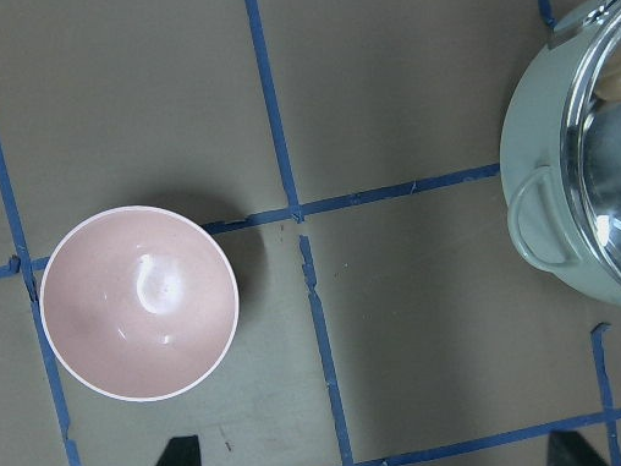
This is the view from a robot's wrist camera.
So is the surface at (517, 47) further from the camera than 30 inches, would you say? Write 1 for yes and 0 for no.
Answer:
0
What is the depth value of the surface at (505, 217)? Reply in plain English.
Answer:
It's 19.2 inches away.
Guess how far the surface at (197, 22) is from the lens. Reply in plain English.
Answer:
That's 18.9 inches.
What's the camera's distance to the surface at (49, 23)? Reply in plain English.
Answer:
The depth is 18.9 inches.
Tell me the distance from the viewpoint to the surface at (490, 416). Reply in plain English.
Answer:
Looks like 19.7 inches.
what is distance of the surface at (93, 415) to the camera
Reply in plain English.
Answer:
The depth is 19.8 inches.
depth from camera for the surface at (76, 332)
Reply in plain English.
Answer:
Looks like 18.0 inches.
